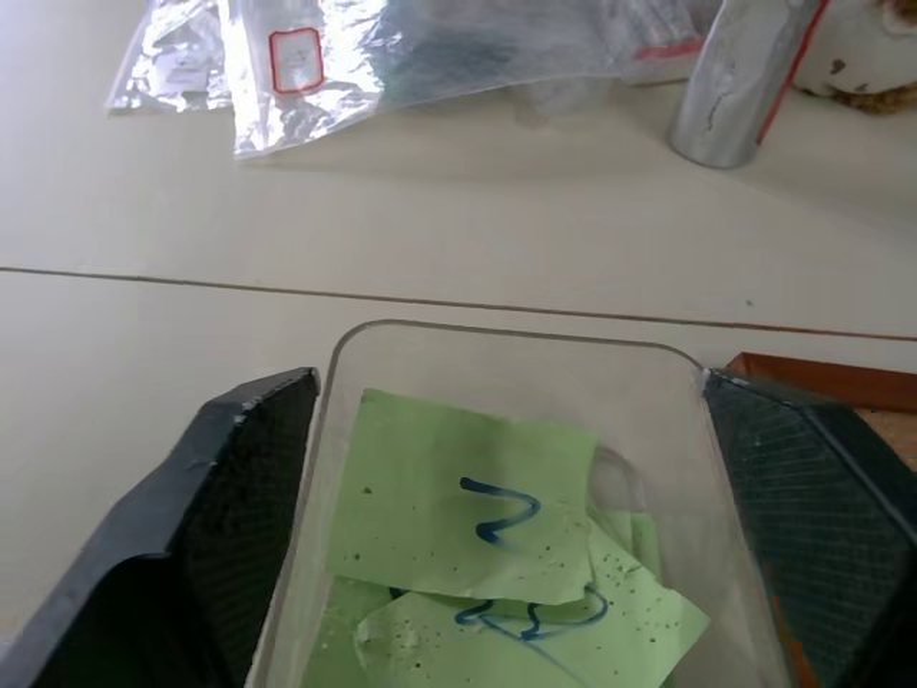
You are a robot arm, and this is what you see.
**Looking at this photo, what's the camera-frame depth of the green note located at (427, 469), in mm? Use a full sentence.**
The range from the camera to the green note located at (427, 469) is 152mm.

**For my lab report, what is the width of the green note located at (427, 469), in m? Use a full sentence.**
The green note located at (427, 469) has a width of 0.067m.

